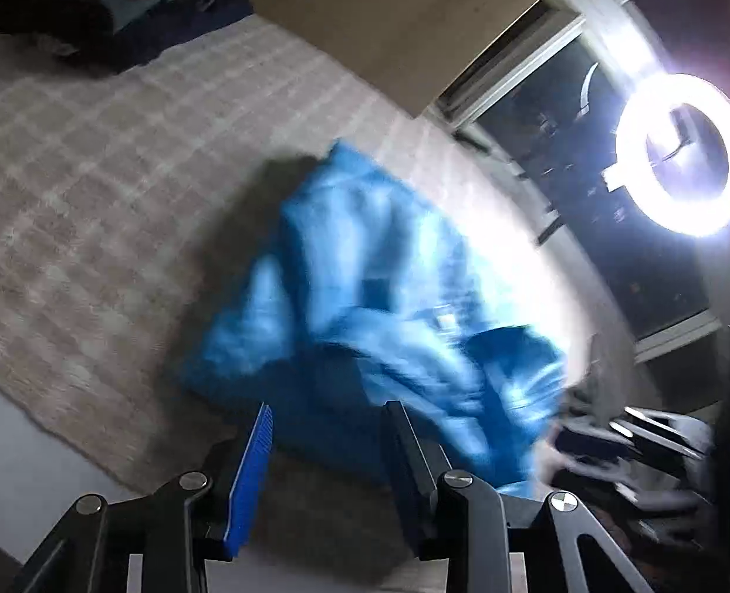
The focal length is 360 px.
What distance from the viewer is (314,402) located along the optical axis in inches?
8.13

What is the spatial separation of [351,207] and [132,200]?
15.9 cm

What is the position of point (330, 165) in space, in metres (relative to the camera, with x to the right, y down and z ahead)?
(-0.025, -0.103, 0.269)

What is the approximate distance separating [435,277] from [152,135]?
26.2 cm

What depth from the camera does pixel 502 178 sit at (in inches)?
25.48

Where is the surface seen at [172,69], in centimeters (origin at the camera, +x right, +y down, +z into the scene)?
(-18.0, -22.9, 26.6)

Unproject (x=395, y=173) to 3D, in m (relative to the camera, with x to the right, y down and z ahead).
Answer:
(0.037, -0.143, 0.403)

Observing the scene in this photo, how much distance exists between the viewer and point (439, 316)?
11.58 inches

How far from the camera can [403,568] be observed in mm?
214

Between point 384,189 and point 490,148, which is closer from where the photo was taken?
point 384,189

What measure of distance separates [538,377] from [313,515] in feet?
0.779

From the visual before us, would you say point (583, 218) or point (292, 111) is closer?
point (292, 111)

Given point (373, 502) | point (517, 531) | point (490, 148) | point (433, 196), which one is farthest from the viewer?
point (490, 148)

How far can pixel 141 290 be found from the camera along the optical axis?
186 mm

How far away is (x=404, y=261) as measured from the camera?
0.943 feet

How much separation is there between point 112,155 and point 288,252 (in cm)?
15.5

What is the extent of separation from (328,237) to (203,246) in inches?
3.36

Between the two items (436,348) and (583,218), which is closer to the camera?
(436,348)

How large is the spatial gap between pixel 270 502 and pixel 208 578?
6.2cm

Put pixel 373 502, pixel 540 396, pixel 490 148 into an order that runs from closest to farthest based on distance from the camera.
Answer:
pixel 373 502, pixel 540 396, pixel 490 148

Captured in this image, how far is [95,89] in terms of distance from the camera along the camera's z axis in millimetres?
206

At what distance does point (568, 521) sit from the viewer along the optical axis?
5.9 cm

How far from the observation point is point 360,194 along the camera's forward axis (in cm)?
27.7
